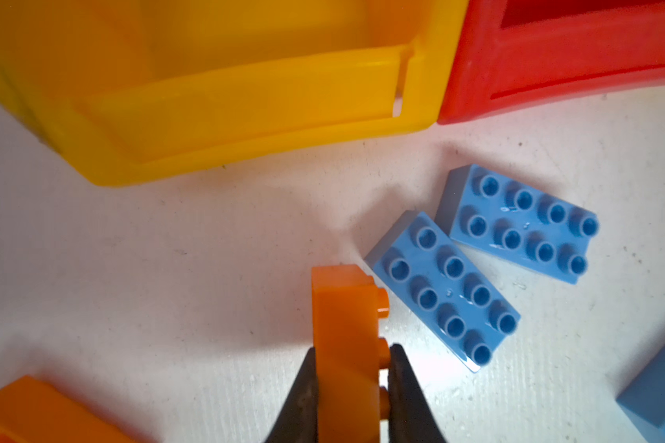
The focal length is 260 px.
(1) I'd like the real length of the blue brick at 497,215, please.
Solution: 6.6 centimeters
(2) How far off is the red container from whoever took this picture?
Solution: 8.7 centimeters
(3) What is the true 3D distance from the orange lego at 358,414 to the red container at 554,41?
Solution: 13.1 centimeters
(4) When you look at this picture and think about how far things are from the camera, which would you say is nearer, the blue brick at 497,215 or the orange lego at 358,414?
Solution: the orange lego
